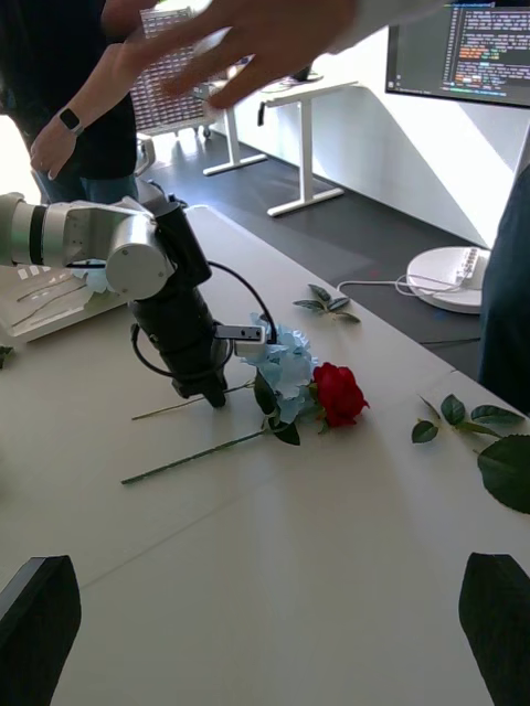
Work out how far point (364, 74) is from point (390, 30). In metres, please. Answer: 0.837 metres
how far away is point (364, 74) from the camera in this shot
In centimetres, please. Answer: 246.9 centimetres
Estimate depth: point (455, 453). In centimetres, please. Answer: 54.8 centimetres
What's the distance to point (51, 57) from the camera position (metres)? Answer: 1.071 metres
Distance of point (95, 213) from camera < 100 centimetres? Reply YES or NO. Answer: YES
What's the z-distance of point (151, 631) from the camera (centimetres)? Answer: 42.8 centimetres
